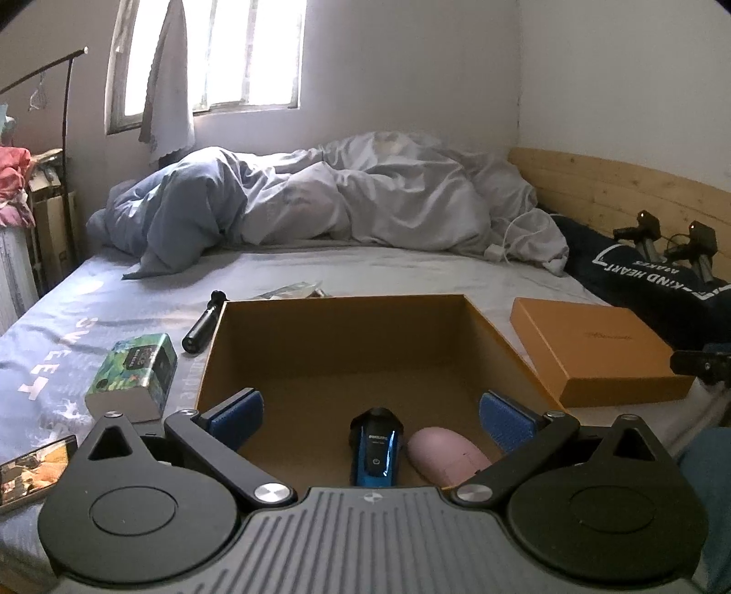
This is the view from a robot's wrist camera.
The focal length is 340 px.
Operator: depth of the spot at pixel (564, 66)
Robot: around 1.052 meters
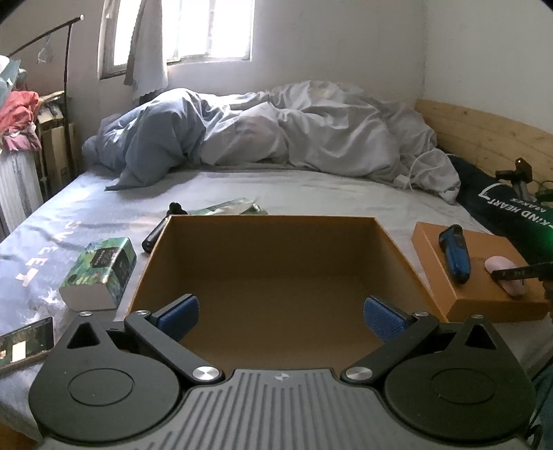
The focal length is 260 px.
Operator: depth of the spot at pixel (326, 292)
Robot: around 0.370 meters
